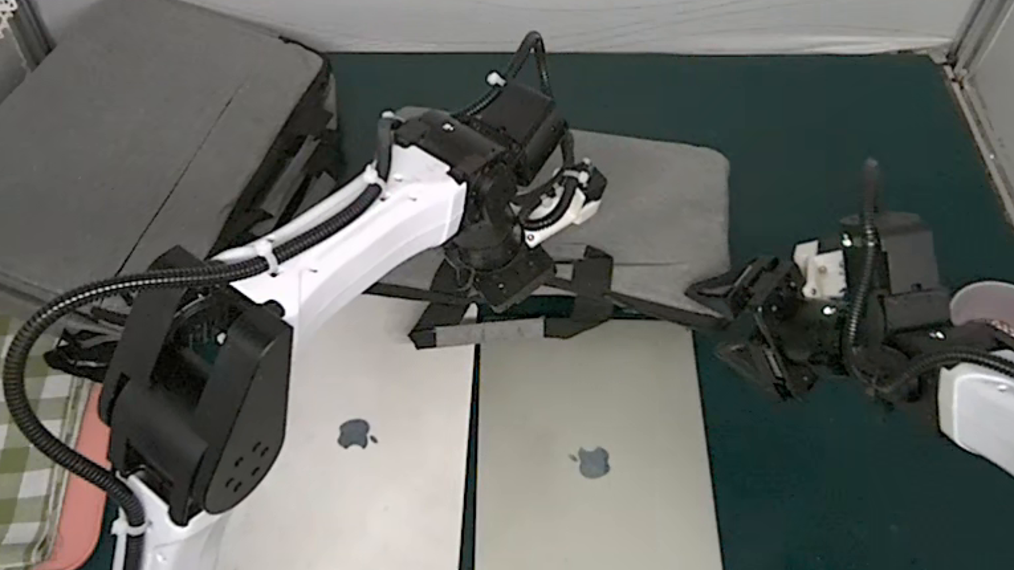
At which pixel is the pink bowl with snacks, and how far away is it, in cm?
(1002, 300), 95.9 cm
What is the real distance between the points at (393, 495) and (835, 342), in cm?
40.6
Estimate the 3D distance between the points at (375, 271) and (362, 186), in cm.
5.6
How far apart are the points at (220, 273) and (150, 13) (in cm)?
74.5
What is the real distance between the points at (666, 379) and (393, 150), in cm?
44.2
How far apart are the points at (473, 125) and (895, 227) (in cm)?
31.9
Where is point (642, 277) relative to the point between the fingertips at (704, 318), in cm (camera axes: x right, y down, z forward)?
-5.6, -3.7, 0.8
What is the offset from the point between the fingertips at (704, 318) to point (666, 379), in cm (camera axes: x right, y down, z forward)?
-2.5, 6.9, 5.3
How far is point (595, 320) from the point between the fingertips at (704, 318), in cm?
10.0
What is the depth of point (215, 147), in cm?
103.1
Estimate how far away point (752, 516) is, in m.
0.860
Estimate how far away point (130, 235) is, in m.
0.949
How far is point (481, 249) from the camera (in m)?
0.785
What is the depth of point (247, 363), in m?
0.507
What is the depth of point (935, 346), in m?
0.652
